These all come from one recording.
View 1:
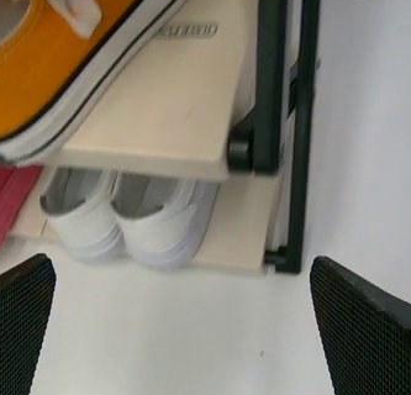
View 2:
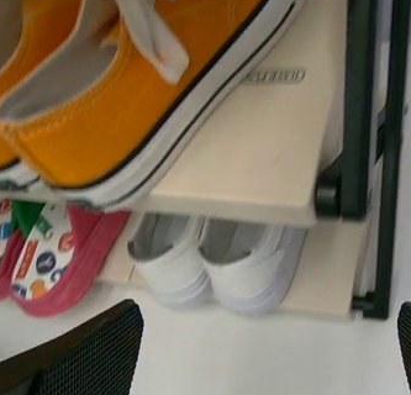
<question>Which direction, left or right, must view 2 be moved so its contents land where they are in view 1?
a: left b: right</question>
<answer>a</answer>
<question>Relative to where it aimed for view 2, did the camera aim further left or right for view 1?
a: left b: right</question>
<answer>b</answer>
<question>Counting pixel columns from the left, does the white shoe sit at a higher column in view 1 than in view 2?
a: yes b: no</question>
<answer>b</answer>
